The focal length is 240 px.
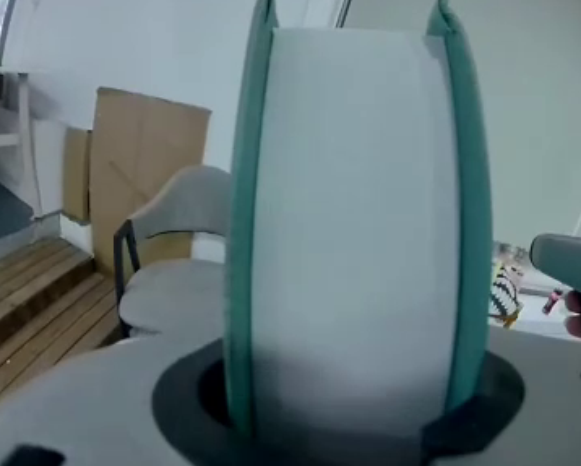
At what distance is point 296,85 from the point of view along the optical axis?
0.201 feet

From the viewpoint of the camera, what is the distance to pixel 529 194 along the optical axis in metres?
0.937

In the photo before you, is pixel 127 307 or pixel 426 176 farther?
pixel 127 307

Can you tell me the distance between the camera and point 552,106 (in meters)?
0.710

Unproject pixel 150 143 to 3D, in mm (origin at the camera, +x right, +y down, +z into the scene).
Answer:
(-628, -366, 978)

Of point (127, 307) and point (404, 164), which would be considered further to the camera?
point (127, 307)

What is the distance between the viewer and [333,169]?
2.39 inches

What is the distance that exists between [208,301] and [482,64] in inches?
60.53

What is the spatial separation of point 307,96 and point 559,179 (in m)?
1.703

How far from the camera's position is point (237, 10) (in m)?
0.719

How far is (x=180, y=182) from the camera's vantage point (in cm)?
94.1

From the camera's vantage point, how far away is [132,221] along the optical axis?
790 millimetres

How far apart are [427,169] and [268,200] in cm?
4.3

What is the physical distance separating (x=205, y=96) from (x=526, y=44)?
61.83 inches

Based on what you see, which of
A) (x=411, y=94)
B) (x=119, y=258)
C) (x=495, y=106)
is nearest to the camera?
(x=411, y=94)

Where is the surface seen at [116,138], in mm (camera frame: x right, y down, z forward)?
(-829, -398, 991)

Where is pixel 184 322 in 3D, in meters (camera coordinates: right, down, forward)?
(-0.326, 0.277, 0.738)

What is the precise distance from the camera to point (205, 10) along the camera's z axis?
73.6 centimetres

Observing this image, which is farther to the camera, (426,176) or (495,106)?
(495,106)

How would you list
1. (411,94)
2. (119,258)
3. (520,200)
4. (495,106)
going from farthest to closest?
1. (520,200)
2. (495,106)
3. (119,258)
4. (411,94)

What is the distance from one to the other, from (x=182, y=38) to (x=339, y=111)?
1160mm

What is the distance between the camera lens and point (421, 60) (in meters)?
0.054

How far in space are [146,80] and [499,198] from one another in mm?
1824
